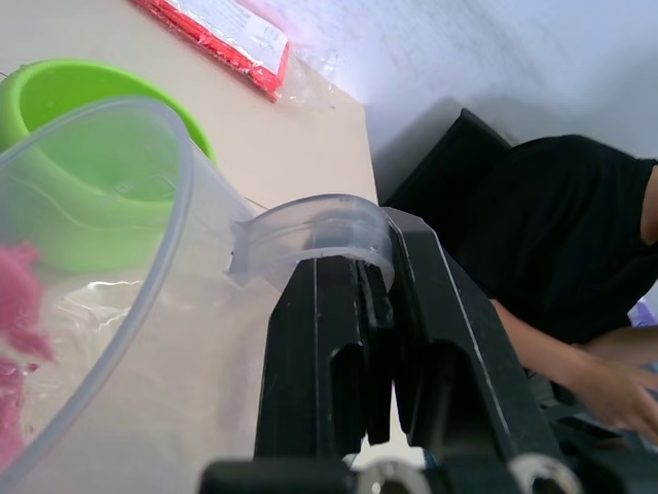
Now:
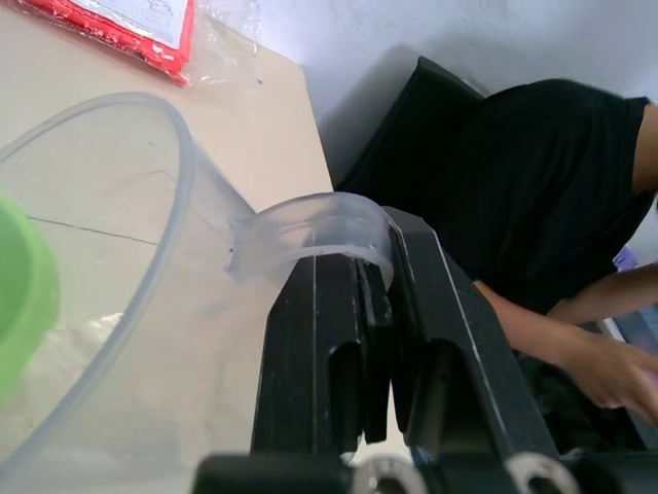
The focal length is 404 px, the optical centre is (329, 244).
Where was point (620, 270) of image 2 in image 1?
[635, 324]
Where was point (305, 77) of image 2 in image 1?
[366, 115]
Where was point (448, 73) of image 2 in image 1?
[487, 126]
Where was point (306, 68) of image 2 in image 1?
[367, 108]
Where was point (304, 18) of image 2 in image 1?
[372, 66]
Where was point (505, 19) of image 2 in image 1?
[541, 86]
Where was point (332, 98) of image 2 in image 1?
[385, 135]
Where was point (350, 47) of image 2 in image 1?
[405, 95]
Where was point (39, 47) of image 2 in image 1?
[188, 62]
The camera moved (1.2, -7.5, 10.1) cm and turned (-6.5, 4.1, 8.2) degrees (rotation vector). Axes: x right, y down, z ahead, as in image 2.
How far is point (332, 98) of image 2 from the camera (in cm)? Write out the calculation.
In image 1: (385, 135)
Lens distortion: small
Without the rotation = (385, 135) rotated by (6.5, -4.1, -8.2) degrees = (338, 80)
Disparity in y = 80 − 98 = -18 px
Pixels from centre = 80 − 244 = -164 px
Depth = (focal length × move down − pixels from centre × move ahead) ÷ disparity = (404 × (-7.5) − (-164) × 10.1) ÷ (-18) = (-3030 − (-1656.4)) ÷ (-18) = -1373.6 ÷ (-18) = 76.3 cm
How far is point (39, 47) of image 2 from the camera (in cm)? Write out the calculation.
In image 1: (188, 62)
Lens distortion: small
Without the rotation = (188, 62) rotated by (6.5, -4.1, -8.2) degrees = (115, 24)
Disparity in x = 115 − 39 = 76 px
Pixels from centre = 115 − 329 = -214 px
Depth = (focal length × move right − pixels from centre × move ahead) ÷ disparity = (404 × 1.2 − (-214) × 10.1) ÷ 76 = (484.8 − (-2161.4)) ÷ 76 = 2646.2 ÷ 76 = 34.8 cm
